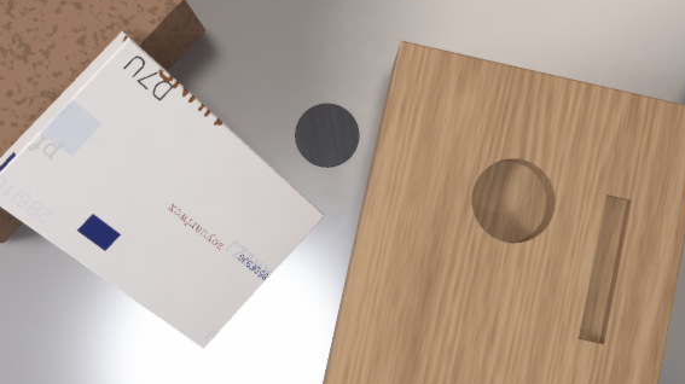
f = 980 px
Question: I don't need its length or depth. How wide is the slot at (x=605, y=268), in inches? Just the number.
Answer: 0.3

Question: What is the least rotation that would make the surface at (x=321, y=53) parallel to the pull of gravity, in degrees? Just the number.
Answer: 90

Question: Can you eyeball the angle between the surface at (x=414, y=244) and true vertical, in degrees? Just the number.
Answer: 90

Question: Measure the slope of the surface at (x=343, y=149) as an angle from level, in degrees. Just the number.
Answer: 0

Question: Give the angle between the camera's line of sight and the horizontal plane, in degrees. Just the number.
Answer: 88

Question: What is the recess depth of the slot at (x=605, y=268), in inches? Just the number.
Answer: 0.2

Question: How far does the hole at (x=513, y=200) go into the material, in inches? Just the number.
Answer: 0.5

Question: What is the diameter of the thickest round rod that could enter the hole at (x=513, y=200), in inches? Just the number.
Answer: 0.9

